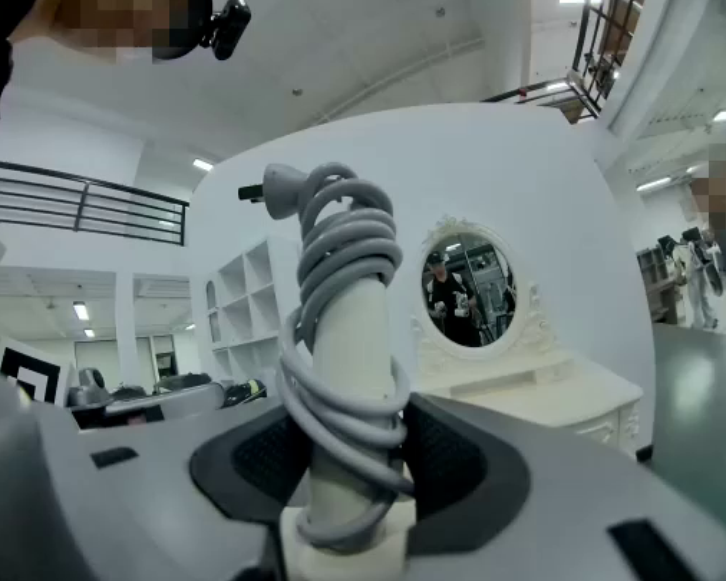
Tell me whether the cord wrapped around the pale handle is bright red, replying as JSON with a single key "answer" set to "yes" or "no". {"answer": "no"}
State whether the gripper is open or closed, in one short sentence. The gripper is closed around a pale handle wrapped in cord.
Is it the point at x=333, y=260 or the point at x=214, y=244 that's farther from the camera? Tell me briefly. I'd go with the point at x=214, y=244.
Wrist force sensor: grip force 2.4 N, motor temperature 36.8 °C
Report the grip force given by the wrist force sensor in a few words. 2.4 N
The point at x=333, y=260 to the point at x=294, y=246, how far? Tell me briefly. About 153cm, straight-line.
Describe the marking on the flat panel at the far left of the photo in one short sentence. It has a black and white pattern of nested square shapes.
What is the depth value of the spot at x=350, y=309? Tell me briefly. Depth: 10cm.
